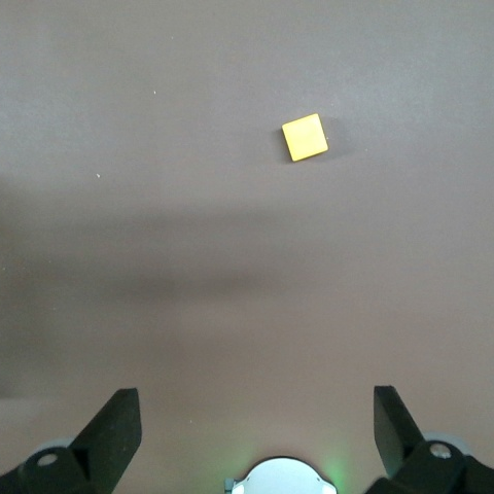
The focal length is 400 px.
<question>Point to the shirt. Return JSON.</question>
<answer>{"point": null}</answer>
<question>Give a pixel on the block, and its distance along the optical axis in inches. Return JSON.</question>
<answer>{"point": [305, 136], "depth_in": 21}</answer>
